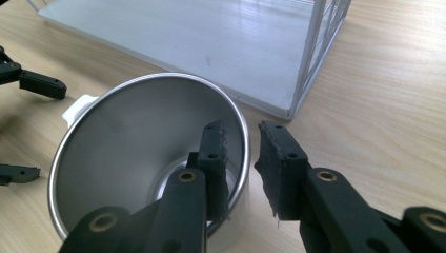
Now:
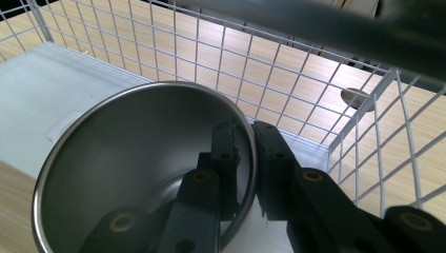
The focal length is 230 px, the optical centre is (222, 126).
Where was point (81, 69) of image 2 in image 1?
out of view
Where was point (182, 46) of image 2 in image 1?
out of view
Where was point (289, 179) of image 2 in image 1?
on the gripper
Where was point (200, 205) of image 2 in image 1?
on the gripper
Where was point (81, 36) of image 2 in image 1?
out of view
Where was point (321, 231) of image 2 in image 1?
on the gripper
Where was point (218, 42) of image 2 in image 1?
out of view
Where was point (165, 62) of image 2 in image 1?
out of view
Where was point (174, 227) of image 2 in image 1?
on the gripper
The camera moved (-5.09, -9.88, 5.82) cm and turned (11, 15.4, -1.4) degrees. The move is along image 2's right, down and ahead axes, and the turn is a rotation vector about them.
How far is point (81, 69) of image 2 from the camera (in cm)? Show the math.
In image 1: out of view, so can't triangulate
Depth by eye ~ 28.5 cm
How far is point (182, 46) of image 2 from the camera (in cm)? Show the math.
In image 1: out of view, so can't triangulate
Depth by eye ~ 36.6 cm
